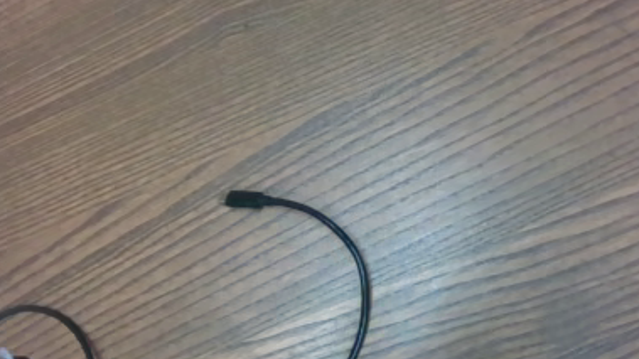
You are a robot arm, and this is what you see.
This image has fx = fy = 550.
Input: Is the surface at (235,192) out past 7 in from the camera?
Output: Yep.
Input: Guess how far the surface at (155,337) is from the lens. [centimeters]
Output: 34.9
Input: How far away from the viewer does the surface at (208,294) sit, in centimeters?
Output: 34.9
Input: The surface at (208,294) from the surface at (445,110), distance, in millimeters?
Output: 192
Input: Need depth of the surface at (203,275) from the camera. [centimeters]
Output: 35.3
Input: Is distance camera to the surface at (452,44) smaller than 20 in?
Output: Yep.
